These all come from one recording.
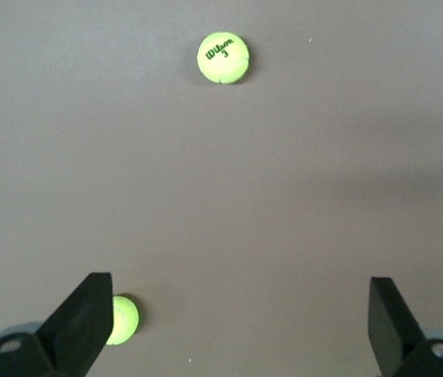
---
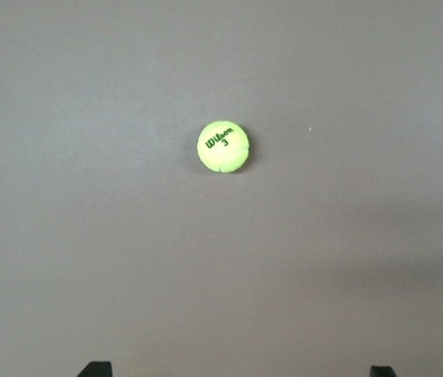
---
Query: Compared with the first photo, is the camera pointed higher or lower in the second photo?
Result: higher
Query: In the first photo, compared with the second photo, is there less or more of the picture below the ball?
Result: more
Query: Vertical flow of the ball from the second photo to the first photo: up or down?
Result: up
